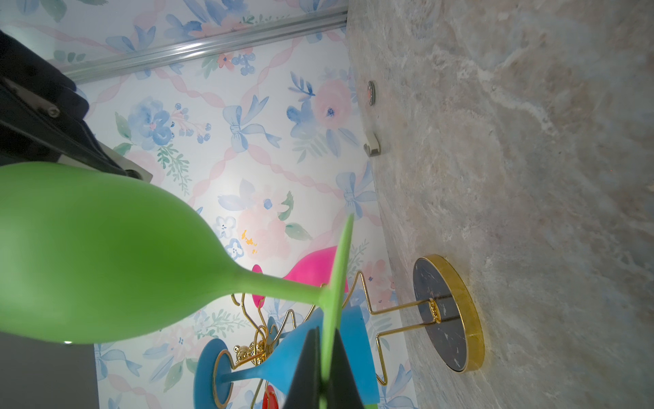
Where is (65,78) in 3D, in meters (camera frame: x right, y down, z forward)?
(-0.184, -0.089, 0.165)

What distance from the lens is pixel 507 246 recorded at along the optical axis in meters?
0.216

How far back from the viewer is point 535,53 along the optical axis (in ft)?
0.526

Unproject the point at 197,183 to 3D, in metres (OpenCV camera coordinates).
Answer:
(-0.393, -0.080, 0.723)

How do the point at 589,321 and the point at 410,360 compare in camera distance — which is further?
the point at 410,360

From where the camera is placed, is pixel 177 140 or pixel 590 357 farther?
pixel 177 140

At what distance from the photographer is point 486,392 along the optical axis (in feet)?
0.956

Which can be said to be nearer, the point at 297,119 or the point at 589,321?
the point at 589,321

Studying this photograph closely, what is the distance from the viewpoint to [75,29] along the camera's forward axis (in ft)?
1.964

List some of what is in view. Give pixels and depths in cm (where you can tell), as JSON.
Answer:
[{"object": "wall", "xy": [248, 198], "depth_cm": 71.6}, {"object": "green glass", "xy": [106, 255]}]

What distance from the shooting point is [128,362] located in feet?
2.314

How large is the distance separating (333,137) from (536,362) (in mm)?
631

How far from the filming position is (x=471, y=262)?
0.275 meters

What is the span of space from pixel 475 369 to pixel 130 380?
932 millimetres

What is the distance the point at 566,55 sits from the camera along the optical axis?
0.142 m

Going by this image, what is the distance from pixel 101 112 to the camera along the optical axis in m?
0.733

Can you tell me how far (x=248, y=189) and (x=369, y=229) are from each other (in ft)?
1.289

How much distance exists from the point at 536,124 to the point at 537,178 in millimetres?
38
